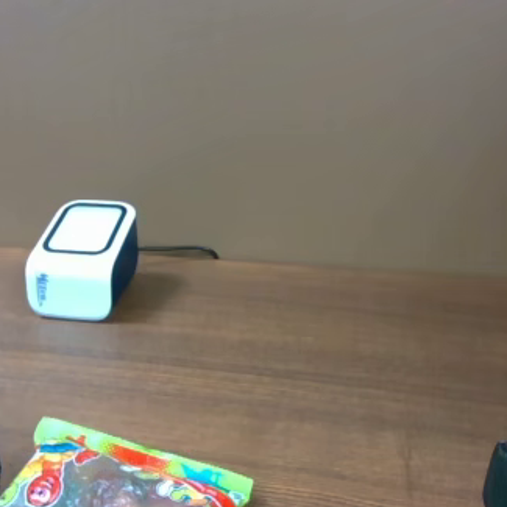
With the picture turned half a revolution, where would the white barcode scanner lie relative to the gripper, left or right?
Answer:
Right.
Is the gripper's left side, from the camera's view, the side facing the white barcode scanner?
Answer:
Yes.
